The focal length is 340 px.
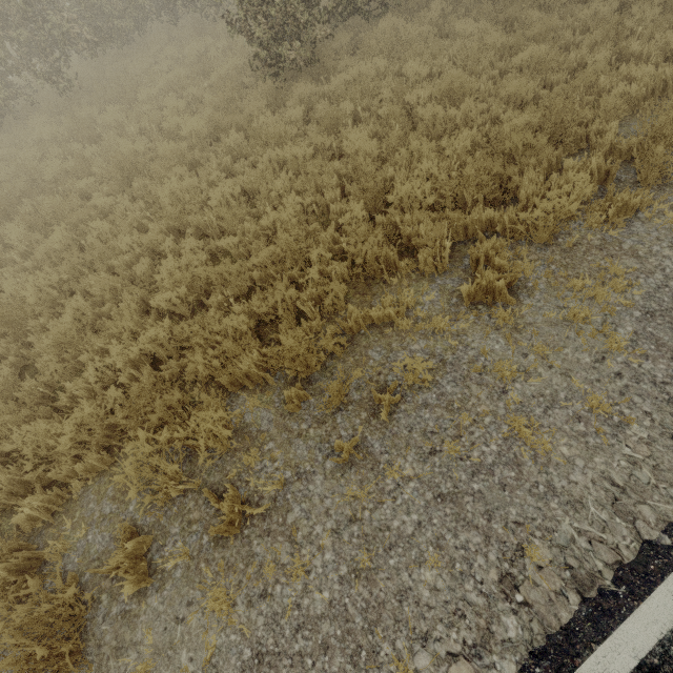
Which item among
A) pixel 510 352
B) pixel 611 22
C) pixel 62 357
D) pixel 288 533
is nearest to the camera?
pixel 288 533

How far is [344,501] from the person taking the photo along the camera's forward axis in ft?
10.7

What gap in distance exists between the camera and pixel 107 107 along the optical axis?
32.9 feet

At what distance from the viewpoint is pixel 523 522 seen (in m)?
2.88

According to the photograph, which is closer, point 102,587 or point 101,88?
point 102,587

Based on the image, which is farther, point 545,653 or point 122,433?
point 122,433

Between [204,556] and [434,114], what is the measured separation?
7357mm

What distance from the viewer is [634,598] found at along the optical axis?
240 cm

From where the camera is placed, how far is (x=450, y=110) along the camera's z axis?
5.93 meters

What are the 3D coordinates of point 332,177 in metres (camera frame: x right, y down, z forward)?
(-0.07, -2.93, 6.19)

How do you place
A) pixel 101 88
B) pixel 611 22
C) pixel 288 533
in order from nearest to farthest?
pixel 288 533 < pixel 611 22 < pixel 101 88

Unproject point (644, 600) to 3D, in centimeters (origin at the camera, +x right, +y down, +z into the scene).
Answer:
(217, 187, 238)

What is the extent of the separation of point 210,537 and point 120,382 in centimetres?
282

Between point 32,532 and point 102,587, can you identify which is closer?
point 102,587

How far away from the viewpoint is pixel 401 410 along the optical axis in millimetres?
3623

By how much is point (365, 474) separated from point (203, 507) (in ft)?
5.69

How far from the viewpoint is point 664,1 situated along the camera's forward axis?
690 cm

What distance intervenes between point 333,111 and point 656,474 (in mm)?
7418

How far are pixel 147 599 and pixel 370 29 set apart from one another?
13.2 meters

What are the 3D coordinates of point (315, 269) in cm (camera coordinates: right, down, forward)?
(-30, -97, 487)

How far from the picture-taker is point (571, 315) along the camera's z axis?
371 centimetres

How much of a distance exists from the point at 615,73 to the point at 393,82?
167 inches

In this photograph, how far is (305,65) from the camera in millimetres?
8828
